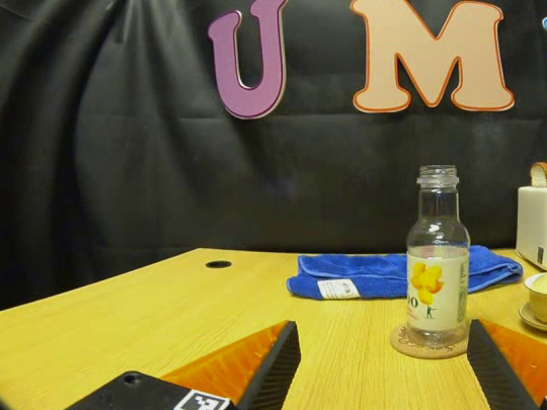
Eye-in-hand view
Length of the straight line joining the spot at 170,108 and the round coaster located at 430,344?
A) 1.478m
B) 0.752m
B
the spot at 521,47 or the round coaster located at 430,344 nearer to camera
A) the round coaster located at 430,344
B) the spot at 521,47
A
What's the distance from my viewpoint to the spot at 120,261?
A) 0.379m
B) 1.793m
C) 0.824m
C
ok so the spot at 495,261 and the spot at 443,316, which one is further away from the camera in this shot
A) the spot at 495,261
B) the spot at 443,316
A
